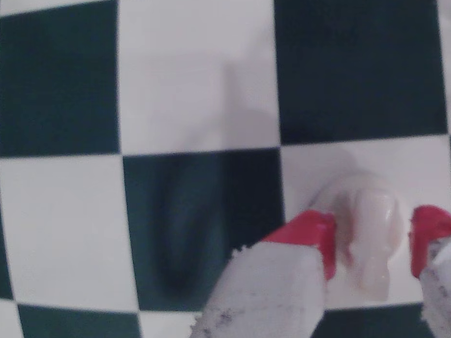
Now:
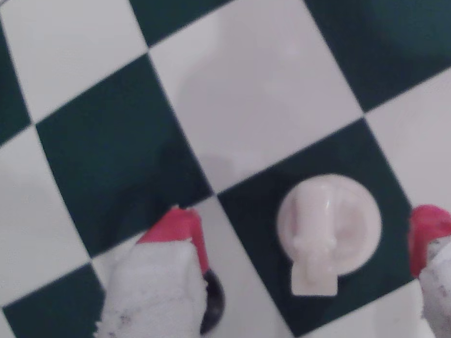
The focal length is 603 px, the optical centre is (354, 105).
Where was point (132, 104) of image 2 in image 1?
out of view
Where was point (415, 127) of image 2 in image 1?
out of view
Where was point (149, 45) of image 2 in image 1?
out of view
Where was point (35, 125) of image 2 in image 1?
out of view
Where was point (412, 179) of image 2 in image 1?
out of view
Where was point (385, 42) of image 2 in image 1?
out of view
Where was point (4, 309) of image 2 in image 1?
out of view
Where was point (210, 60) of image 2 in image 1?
out of view
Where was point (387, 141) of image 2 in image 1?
out of view
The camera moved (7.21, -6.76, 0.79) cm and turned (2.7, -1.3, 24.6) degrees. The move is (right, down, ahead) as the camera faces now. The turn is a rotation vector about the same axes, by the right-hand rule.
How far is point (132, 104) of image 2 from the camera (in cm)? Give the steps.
Match in image 1: out of view, so can't triangulate
Depth by eye ≈ 13.0 cm
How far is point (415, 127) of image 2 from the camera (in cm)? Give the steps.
Match in image 1: out of view, so can't triangulate
Depth by eye ≈ 12.8 cm
